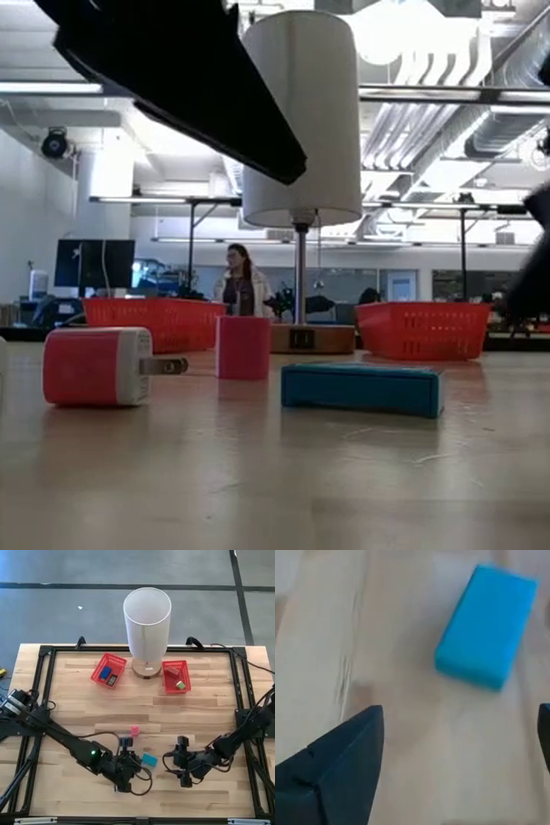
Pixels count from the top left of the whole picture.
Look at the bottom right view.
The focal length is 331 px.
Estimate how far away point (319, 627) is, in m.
0.181
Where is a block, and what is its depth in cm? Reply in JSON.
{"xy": [488, 624], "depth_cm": 15.9}
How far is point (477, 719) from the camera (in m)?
0.152
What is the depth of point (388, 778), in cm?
14.0
